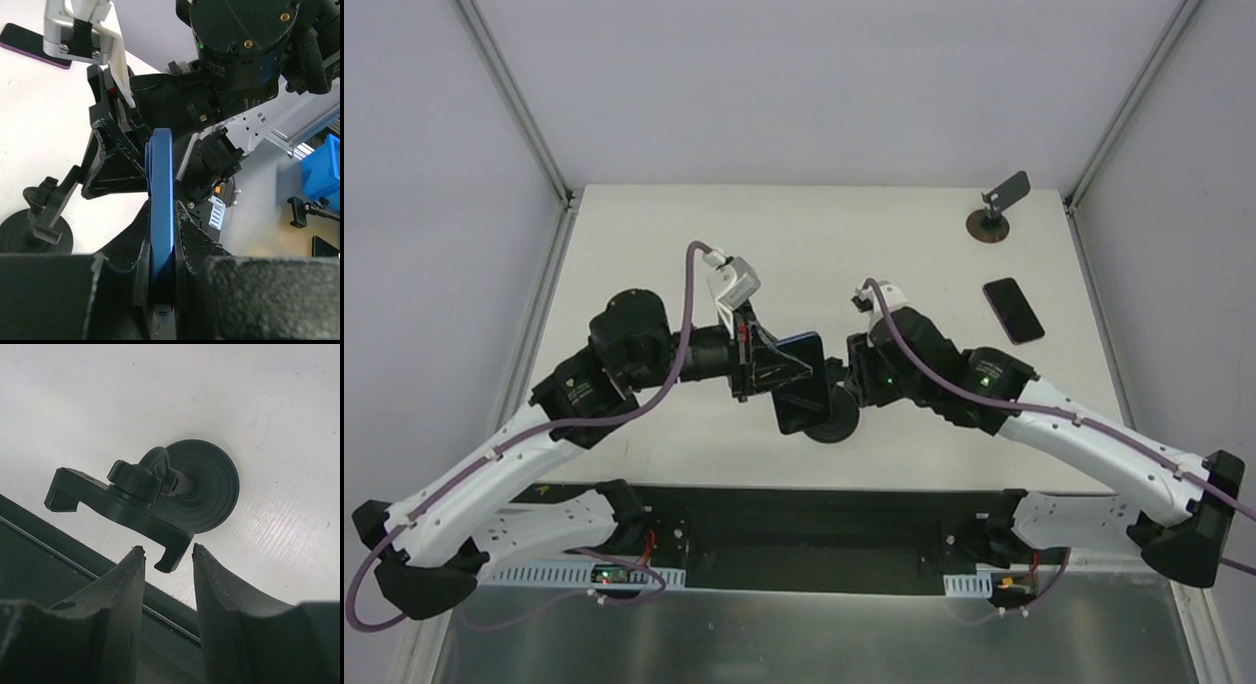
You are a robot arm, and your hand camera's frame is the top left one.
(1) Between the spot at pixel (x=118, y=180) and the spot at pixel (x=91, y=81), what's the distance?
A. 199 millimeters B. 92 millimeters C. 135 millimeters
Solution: B
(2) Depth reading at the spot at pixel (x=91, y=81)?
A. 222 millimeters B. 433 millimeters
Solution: A
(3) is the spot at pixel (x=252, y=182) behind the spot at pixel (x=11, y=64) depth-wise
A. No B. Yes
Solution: B
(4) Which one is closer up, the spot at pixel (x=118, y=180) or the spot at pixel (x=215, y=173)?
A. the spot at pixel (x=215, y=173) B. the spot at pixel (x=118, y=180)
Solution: B
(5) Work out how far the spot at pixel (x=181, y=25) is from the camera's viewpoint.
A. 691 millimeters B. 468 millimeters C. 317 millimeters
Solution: A
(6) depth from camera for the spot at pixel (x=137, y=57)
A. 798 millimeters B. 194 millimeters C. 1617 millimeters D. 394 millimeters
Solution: A
